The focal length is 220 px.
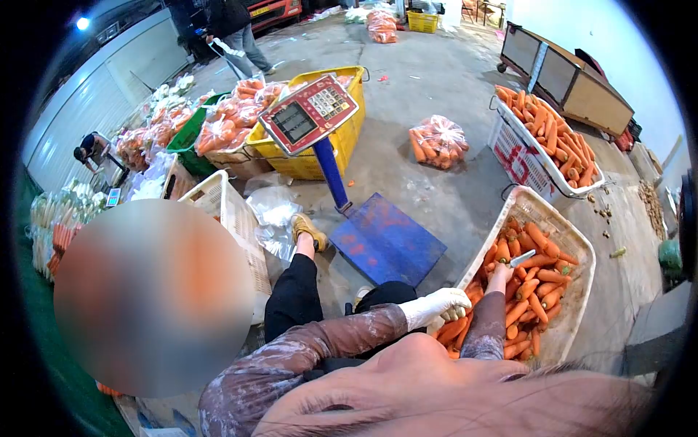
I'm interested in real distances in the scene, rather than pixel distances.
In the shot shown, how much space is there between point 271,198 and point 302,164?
24.2 cm

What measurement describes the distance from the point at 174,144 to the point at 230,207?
1.140 metres

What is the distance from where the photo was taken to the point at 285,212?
1.051 metres

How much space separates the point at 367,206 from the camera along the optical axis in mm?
947

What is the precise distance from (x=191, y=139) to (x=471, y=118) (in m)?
2.143

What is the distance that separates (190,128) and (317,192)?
128.2cm

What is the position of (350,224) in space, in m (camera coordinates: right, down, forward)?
(-0.025, -0.006, 0.937)

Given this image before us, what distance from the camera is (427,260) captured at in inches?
33.23

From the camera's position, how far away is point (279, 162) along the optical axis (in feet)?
3.312

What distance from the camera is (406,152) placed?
45.78 inches

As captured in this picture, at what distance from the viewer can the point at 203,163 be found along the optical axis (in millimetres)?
1264

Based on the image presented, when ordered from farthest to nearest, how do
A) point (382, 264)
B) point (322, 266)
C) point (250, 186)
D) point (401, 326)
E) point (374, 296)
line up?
point (250, 186) → point (322, 266) → point (382, 264) → point (374, 296) → point (401, 326)

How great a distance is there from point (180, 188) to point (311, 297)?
3.851ft

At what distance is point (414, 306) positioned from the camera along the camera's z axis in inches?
15.78

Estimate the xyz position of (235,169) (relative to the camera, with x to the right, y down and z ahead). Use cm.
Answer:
(-73.8, -34.0, 118.9)

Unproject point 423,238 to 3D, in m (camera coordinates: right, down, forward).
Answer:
(0.267, 0.049, 0.859)

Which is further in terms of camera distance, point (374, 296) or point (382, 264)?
point (382, 264)

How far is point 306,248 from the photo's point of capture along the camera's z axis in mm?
882

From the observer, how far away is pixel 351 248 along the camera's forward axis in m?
0.881

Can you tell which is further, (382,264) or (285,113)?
(382,264)

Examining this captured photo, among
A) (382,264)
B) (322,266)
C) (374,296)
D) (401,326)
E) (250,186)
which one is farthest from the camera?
(250,186)

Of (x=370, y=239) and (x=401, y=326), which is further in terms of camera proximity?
(x=370, y=239)

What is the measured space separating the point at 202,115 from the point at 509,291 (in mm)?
2234
